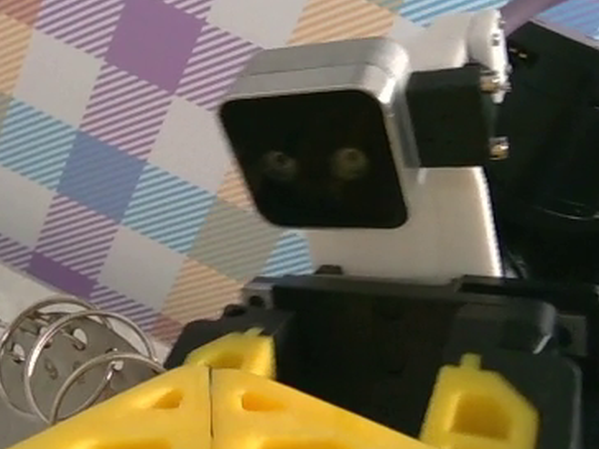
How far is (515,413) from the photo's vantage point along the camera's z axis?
5.27 inches

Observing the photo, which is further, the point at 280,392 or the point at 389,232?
the point at 389,232

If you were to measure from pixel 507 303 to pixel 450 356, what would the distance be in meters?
0.021

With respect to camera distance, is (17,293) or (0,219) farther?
(0,219)

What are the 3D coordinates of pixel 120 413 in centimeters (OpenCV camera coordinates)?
(-2.1, 2.2, 7.6)

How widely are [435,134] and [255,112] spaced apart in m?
0.041

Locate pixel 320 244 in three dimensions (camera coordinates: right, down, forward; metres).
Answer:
(0.005, 0.005, 0.183)

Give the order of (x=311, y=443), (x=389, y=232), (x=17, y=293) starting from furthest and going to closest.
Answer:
(x=17, y=293) → (x=389, y=232) → (x=311, y=443)

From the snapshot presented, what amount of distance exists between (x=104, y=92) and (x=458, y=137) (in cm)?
61.5

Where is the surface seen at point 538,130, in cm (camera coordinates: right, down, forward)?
(7.7, -3.1, 22.0)

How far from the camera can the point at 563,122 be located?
216 millimetres

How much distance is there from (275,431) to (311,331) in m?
0.105

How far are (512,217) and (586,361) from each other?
0.071 meters

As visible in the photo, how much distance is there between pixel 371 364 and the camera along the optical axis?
0.175m

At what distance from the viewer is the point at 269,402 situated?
8.3 centimetres

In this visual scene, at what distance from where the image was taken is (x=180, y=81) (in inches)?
27.02

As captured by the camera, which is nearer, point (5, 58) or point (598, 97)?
point (598, 97)

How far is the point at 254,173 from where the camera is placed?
0.162 meters

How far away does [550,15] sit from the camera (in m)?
0.643

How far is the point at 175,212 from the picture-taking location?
0.749m

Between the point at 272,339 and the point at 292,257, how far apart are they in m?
0.597

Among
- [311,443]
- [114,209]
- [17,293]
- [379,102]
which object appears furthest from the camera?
[114,209]

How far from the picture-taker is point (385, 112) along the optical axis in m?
0.141
